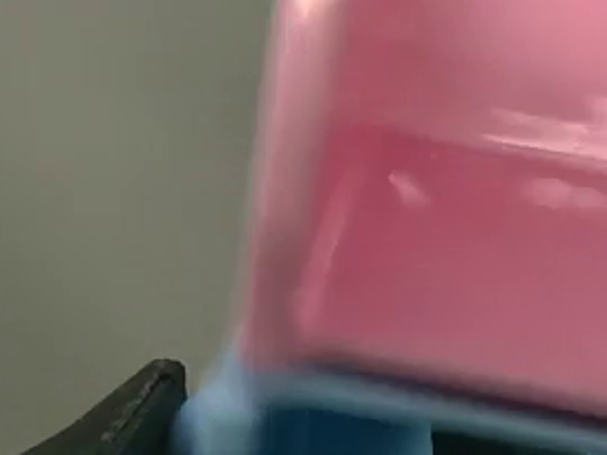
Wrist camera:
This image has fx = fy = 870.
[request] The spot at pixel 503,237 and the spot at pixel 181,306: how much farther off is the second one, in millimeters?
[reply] Approx. 131 mm
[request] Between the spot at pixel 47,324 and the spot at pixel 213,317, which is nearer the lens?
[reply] The spot at pixel 213,317
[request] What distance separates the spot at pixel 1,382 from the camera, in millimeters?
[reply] Approx. 338 mm
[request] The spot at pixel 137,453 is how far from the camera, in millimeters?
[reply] Approx. 110 mm
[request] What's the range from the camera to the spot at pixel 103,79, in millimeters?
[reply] Approx. 265 mm
